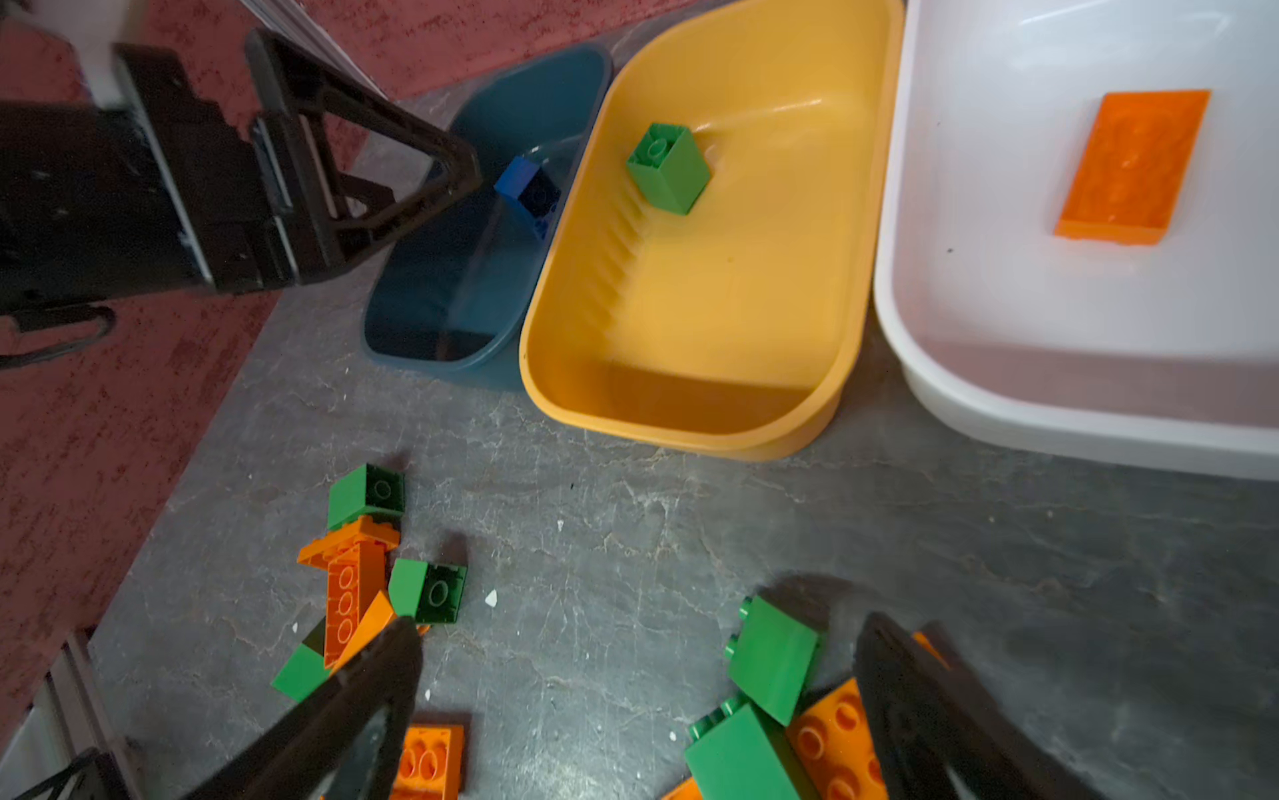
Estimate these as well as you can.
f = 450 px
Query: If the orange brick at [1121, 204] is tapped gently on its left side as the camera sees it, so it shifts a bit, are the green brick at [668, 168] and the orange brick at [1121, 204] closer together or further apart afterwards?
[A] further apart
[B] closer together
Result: A
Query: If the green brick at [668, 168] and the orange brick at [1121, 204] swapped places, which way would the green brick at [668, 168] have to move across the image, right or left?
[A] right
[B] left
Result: A
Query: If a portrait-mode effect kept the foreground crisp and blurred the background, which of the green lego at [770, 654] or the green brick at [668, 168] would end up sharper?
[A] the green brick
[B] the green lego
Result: B
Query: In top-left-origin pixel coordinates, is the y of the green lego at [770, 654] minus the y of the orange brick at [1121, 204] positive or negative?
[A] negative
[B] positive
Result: B
